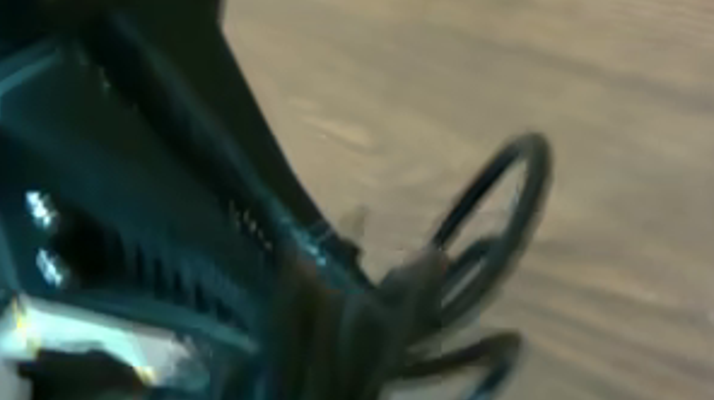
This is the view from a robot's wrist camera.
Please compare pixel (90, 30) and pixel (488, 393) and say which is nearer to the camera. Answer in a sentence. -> Between pixel (488, 393) and pixel (90, 30), the nearer to the camera turns out to be pixel (90, 30).
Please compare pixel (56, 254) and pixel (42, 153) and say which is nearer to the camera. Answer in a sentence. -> Between pixel (42, 153) and pixel (56, 254), the nearer to the camera turns out to be pixel (42, 153).
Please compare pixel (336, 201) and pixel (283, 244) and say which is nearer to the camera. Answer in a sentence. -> Between pixel (283, 244) and pixel (336, 201), the nearer to the camera turns out to be pixel (283, 244).
